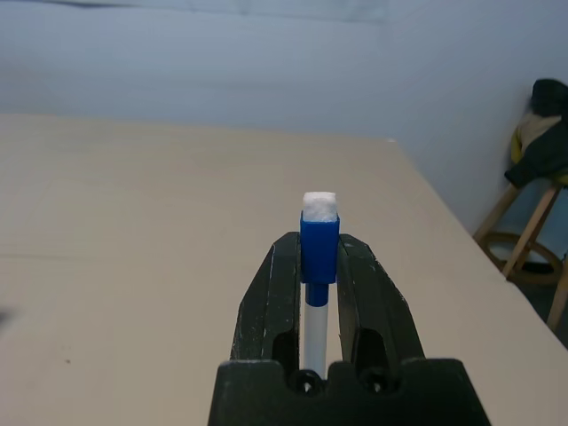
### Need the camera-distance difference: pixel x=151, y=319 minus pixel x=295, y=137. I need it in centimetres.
-57.8 centimetres

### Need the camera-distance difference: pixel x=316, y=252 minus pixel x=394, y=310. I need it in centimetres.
3.7 centimetres

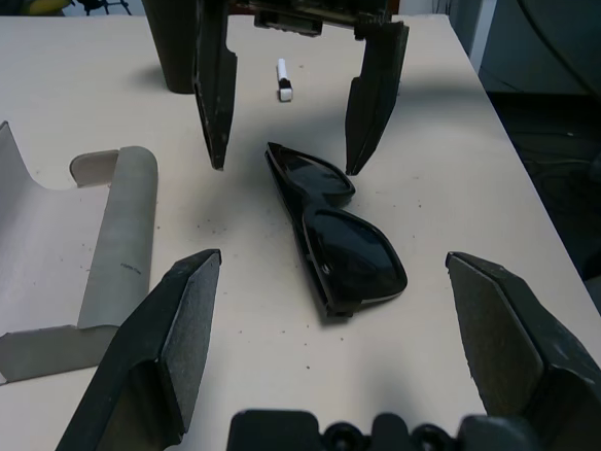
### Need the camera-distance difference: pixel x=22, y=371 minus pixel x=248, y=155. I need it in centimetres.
-13.8 centimetres

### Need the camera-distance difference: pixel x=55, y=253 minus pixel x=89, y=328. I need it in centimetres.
6.6 centimetres

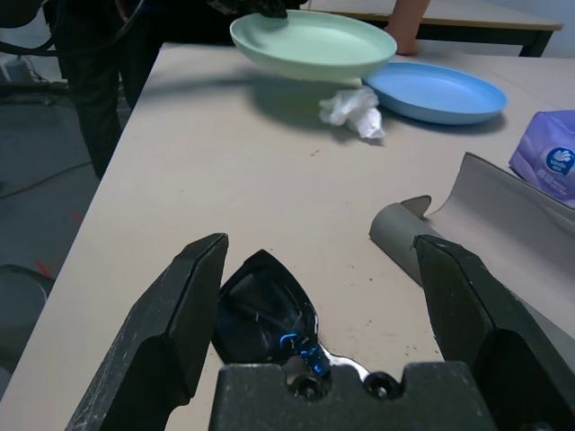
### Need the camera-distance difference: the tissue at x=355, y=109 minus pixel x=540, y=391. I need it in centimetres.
30.0 centimetres

